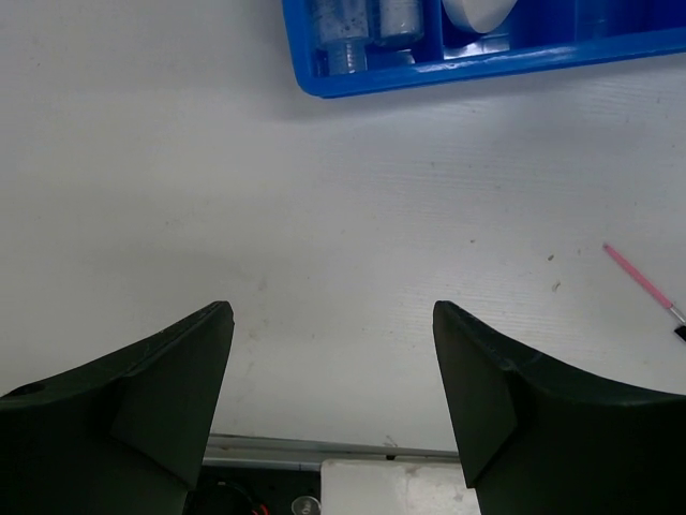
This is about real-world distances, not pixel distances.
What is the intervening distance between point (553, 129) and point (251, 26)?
0.247m

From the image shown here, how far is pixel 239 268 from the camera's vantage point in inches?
14.40

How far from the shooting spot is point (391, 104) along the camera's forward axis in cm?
32.6

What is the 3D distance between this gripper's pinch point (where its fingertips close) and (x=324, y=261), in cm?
21.5

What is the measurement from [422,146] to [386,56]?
0.239ft

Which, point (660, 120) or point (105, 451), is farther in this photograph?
point (660, 120)

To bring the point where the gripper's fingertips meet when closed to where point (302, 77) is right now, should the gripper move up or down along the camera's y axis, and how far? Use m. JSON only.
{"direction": "up", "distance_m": 0.126}

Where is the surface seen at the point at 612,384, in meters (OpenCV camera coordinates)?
(0.049, 0.022, 0.076)

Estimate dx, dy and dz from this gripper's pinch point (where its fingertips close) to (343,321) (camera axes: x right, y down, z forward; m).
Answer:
(0.004, 0.036, 0.230)

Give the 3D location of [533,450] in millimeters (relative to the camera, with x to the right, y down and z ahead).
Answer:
(32, 32, 71)

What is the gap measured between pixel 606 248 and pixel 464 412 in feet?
1.034

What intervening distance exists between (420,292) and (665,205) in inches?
8.44

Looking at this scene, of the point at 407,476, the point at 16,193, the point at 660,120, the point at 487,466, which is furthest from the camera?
the point at 407,476

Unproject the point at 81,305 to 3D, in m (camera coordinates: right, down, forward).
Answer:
(-0.240, 0.038, 0.377)

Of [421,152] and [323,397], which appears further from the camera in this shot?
[323,397]

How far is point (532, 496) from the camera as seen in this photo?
0.245ft

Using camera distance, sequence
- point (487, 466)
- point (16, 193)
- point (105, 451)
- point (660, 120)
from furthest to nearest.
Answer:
point (16, 193) > point (660, 120) > point (487, 466) > point (105, 451)

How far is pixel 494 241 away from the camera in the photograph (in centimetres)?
35.6

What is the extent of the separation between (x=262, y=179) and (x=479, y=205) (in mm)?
181

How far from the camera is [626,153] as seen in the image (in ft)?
1.097

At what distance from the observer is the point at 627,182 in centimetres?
34.1

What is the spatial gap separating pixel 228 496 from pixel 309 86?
0.378 m

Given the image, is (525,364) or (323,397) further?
(323,397)

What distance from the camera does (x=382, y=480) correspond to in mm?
425

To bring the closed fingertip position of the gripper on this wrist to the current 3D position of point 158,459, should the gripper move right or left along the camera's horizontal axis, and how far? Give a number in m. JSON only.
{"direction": "left", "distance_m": 0.036}

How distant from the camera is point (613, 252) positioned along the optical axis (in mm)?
358

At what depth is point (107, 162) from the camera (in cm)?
34.1
